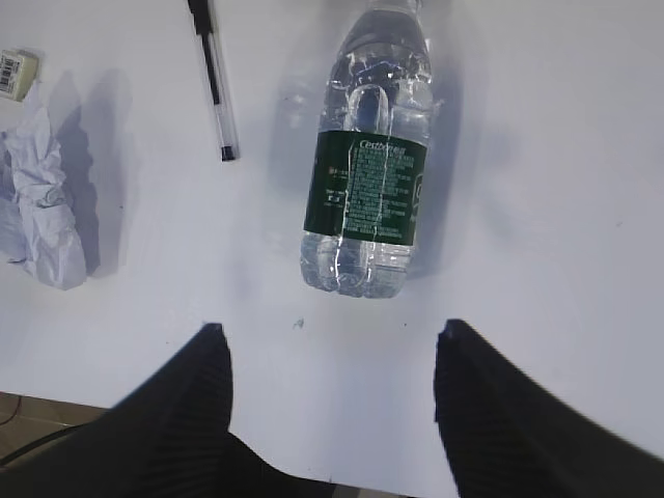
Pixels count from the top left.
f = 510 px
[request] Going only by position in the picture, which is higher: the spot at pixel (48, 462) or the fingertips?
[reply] the fingertips
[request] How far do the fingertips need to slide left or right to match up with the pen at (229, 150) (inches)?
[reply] left: 2
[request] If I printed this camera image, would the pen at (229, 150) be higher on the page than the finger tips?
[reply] yes
